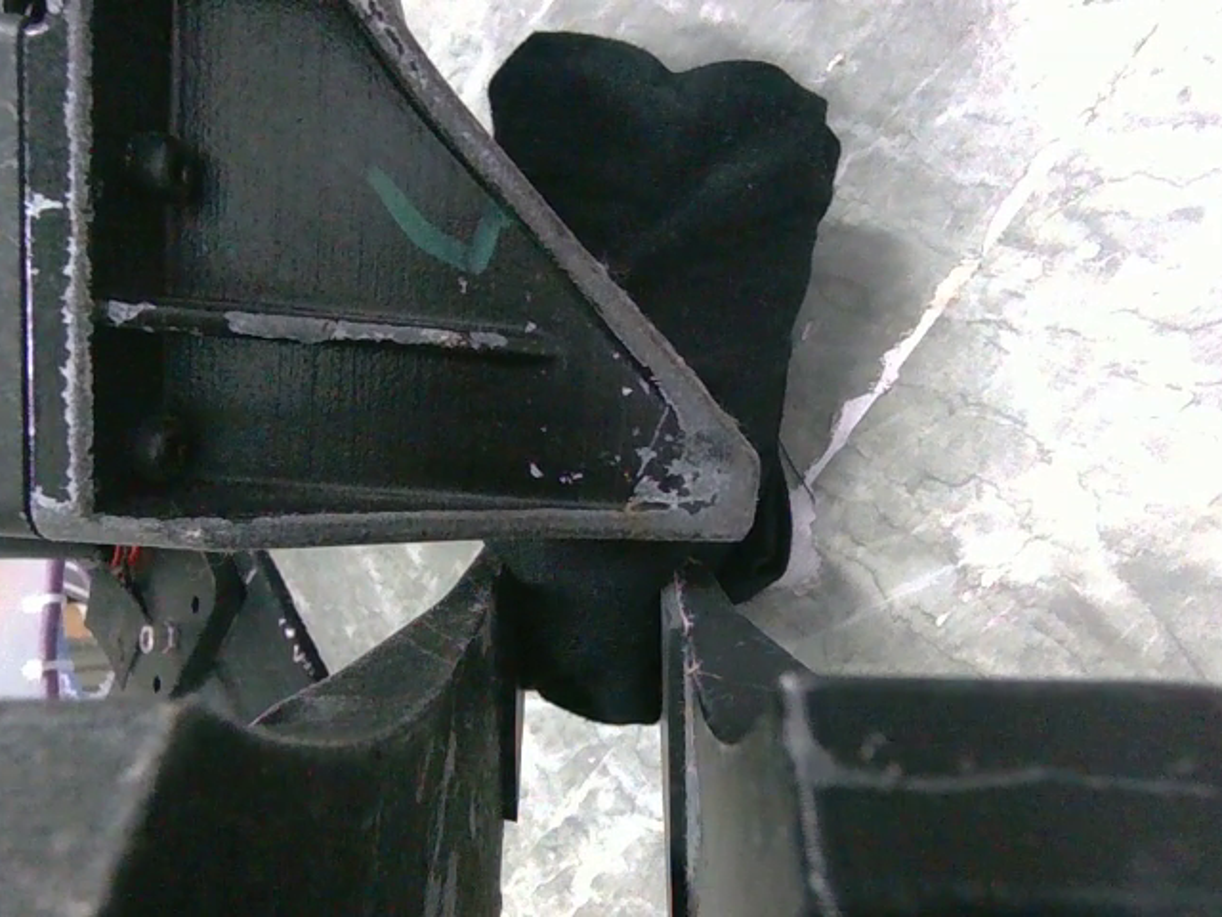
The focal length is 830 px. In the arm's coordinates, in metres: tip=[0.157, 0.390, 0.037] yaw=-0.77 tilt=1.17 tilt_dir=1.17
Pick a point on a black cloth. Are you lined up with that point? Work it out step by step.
Black cloth: pixel (676, 163)
Where the gripper would land if lowered vertically: (607, 558)
Offset right in the picture ≈ 0.028 m
Offset up in the picture ≈ 0.060 m
Picture right, in the arm's axes = (cos(yaw), sin(yaw)) = (cos(-0.77), sin(-0.77)) = (0.718, -0.696)
Picture up, in the arm's axes = (-sin(yaw), cos(yaw)) = (0.696, 0.718)
Move = offset right × picture right + offset up × picture up = 0.028 × (0.718, -0.696) + 0.060 × (0.696, 0.718) = (0.062, 0.024) m
New position = tip + move = (0.157, 0.390) + (0.062, 0.024) = (0.219, 0.414) m
Length of the move = √(0.062² + 0.024²) = 0.066 m
Lined up (within 0.02 m)? 0.066 ≥ 0.02, so no
